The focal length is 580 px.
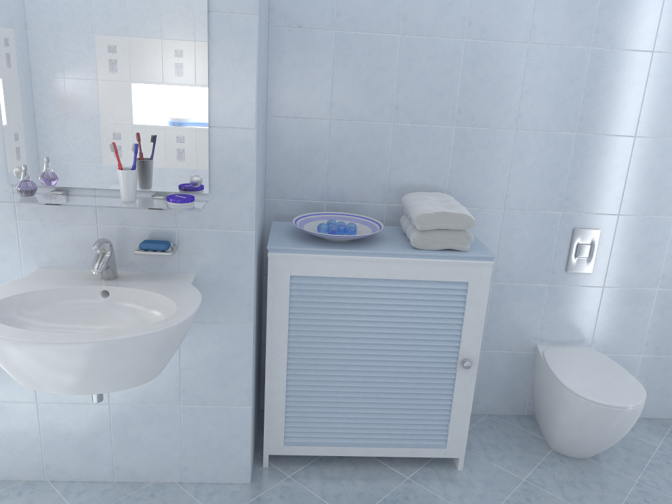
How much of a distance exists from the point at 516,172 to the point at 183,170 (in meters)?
1.37

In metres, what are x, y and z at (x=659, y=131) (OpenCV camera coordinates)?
(1.34, -0.50, 2.40)

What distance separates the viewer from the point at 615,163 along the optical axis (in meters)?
2.44

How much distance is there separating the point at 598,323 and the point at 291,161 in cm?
157

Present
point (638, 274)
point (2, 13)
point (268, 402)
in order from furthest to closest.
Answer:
point (638, 274) → point (268, 402) → point (2, 13)

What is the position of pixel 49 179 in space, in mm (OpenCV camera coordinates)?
(-902, -228, 1832)

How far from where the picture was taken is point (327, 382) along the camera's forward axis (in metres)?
2.22

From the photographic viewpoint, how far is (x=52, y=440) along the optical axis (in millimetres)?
2123

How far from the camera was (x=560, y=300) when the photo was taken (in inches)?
103

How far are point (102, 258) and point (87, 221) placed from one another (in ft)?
0.58

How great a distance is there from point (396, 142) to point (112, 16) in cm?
114

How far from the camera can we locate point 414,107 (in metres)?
2.32

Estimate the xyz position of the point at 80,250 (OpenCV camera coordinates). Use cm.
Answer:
(-84, -1, 191)

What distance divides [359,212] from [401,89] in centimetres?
52

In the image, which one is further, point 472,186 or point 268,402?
point 472,186

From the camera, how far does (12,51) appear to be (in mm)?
1714

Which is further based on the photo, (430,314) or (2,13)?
(430,314)

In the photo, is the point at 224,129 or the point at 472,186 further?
the point at 472,186

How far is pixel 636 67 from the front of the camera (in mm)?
2320

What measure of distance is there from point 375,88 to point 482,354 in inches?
50.8

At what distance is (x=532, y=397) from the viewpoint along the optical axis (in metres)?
2.76

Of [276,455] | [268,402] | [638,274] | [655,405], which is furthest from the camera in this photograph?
[655,405]

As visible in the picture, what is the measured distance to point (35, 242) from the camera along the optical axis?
6.22 feet
